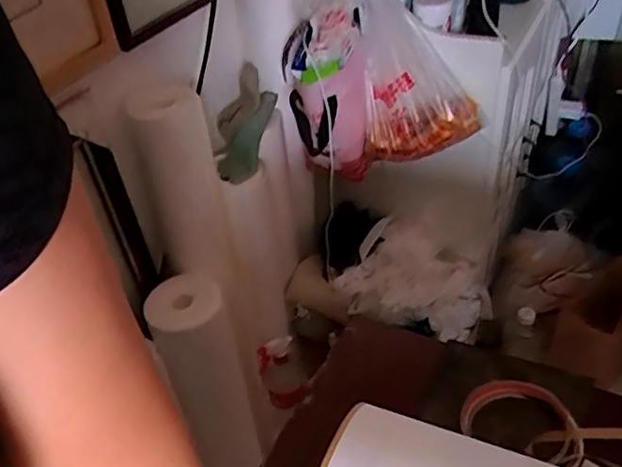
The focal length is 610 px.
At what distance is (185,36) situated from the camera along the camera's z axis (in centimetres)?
113.4

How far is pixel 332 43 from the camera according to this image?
1.127 meters

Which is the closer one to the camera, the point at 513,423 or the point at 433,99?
the point at 513,423

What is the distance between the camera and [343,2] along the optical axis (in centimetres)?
112.1

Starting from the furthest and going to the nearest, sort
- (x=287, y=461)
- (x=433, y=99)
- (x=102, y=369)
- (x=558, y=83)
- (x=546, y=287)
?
(x=558, y=83) > (x=546, y=287) > (x=433, y=99) > (x=287, y=461) > (x=102, y=369)

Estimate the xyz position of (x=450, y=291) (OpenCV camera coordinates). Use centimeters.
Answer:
(29.5, 12.4, 128.8)

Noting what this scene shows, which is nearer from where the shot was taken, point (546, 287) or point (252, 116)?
point (252, 116)

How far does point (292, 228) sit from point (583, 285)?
669mm

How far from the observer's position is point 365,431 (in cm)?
35.7

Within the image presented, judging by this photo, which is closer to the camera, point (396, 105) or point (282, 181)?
point (396, 105)

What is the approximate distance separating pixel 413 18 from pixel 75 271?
1117mm

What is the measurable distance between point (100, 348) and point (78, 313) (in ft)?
0.059

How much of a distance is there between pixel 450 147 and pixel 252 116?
1.302 feet

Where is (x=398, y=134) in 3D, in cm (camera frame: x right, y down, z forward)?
(16.6, -18.5, 117.5)

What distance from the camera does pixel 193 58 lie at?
1.127 meters

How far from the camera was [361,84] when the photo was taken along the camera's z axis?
3.861ft

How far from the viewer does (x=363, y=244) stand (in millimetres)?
1350

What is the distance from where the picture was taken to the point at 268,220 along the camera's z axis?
1307 millimetres

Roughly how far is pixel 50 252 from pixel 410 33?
1.086m

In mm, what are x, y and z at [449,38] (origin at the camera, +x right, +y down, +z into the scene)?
(259, -364, 1178)

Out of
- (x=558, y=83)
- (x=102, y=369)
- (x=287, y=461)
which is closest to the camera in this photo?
(x=102, y=369)

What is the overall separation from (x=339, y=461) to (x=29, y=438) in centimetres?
17.5

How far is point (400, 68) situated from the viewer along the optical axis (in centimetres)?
115.0
